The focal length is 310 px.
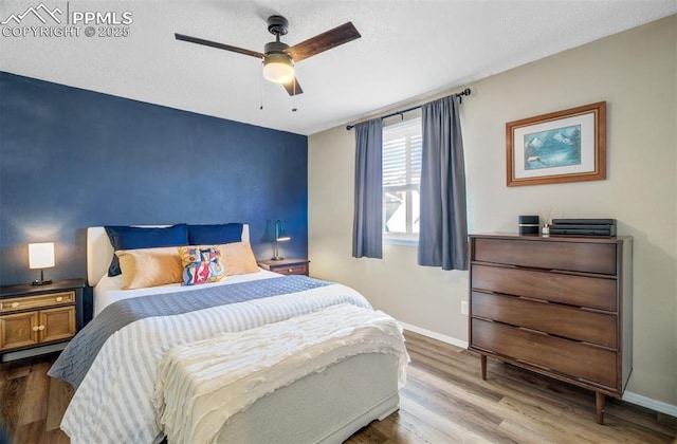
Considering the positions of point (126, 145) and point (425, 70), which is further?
point (126, 145)

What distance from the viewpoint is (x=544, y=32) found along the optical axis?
210cm

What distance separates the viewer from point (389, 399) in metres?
1.95

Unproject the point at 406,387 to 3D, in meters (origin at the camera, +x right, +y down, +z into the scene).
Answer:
(0.50, 1.22, 2.27)

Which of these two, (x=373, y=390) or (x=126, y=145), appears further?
(x=126, y=145)

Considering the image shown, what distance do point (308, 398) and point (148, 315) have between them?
1036 mm

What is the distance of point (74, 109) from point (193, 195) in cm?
131

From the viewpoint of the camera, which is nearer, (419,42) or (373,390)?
(373,390)

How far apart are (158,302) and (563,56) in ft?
11.3

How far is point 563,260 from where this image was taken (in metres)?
1.97

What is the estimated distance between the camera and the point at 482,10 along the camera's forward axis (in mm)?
1873

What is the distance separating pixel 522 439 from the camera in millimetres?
1736

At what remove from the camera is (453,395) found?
2.15 m

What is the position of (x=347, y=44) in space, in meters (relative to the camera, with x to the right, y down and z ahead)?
(0.07, -1.28, 2.23)

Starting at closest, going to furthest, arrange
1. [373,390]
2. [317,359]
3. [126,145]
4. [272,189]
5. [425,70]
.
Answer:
[317,359], [373,390], [425,70], [126,145], [272,189]

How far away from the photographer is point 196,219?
3.68 metres

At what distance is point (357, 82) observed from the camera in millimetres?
2859

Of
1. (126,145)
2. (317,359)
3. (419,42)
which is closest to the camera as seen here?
(317,359)

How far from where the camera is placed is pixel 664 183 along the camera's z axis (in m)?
1.95

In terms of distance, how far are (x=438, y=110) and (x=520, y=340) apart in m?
2.12

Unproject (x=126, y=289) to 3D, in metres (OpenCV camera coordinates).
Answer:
(-1.76, 0.56, 2.55)

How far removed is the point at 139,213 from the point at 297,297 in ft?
7.39

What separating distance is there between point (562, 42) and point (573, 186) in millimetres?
1046
